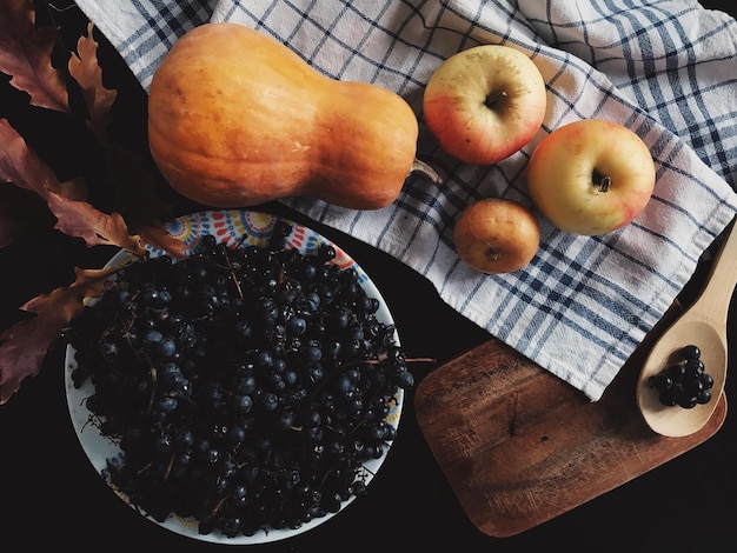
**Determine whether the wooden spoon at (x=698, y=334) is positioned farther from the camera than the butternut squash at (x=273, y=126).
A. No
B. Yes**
B. Yes

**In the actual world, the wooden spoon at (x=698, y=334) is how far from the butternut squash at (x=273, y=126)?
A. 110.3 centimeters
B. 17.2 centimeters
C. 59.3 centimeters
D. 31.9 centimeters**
D. 31.9 centimeters

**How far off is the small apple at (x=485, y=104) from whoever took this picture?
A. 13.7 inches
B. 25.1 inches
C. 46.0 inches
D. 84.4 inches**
B. 25.1 inches

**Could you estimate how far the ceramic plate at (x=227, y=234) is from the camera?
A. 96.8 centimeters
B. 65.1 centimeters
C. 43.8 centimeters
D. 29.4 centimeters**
B. 65.1 centimeters

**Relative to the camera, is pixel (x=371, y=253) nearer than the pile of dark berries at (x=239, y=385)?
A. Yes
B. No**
B. No

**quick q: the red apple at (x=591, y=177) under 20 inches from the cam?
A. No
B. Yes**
A. No

